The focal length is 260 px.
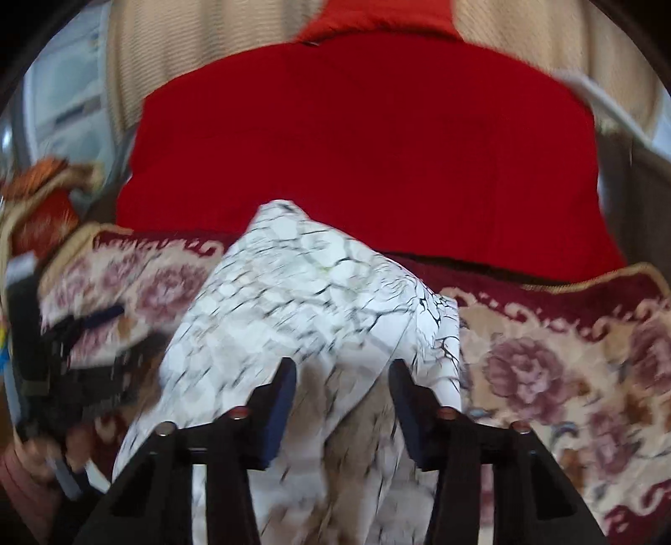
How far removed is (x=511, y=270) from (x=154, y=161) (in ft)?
3.140

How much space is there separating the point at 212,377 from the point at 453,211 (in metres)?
0.418

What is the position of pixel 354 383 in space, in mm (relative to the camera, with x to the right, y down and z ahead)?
(9, 56, 156)

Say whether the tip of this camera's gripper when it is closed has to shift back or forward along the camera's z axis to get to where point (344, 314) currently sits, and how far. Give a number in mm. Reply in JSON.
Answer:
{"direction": "forward", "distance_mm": 60}

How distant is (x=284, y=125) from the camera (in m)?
0.452

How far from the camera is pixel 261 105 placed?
454mm

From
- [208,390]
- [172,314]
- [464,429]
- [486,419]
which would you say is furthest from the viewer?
[172,314]

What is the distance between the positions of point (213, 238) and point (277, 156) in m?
0.212

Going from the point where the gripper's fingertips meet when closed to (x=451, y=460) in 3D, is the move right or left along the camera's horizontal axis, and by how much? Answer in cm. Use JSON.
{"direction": "right", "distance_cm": 2.8}

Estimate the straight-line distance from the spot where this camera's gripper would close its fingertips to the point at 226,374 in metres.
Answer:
0.079

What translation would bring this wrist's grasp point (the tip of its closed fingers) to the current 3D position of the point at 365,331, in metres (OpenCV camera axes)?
(0.017, -0.011, 0.051)

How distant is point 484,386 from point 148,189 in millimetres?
883

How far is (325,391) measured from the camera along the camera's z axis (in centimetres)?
14.9

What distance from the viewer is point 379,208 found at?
427 millimetres

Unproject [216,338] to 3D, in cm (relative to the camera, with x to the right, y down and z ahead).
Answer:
(-9.3, 3.2, 17.7)

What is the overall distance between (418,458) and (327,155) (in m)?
0.493

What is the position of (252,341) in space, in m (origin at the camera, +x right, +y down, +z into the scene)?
(-0.061, 0.032, 0.170)

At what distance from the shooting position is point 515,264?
37.7 centimetres

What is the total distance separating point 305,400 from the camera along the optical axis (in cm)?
14.2

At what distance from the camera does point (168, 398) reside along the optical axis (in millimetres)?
145

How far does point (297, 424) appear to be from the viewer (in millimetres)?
131

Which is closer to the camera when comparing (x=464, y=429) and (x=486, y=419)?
(x=464, y=429)

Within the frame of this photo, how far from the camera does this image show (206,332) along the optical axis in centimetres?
18.4

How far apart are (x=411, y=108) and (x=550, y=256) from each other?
1.261 ft

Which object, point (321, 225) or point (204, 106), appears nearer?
point (321, 225)

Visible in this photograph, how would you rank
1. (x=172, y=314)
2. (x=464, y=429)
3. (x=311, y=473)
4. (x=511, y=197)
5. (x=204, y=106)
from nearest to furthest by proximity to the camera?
(x=464, y=429) → (x=311, y=473) → (x=172, y=314) → (x=511, y=197) → (x=204, y=106)

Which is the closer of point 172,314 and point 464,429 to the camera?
point 464,429
